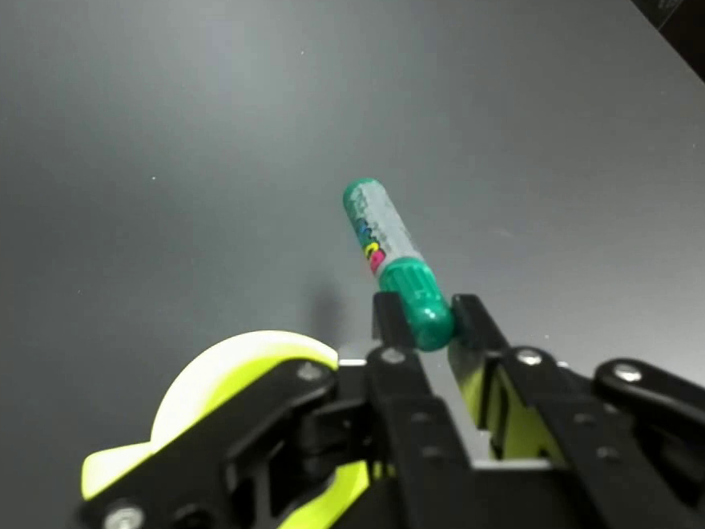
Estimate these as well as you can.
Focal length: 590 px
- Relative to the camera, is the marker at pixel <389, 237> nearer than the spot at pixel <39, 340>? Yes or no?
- Yes
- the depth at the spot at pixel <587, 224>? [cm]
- 37 cm
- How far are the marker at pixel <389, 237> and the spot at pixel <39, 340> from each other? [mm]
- 220 mm
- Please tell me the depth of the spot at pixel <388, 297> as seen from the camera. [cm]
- 16 cm
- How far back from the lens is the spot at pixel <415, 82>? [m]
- 0.39 m
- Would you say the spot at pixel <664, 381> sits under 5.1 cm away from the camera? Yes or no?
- No
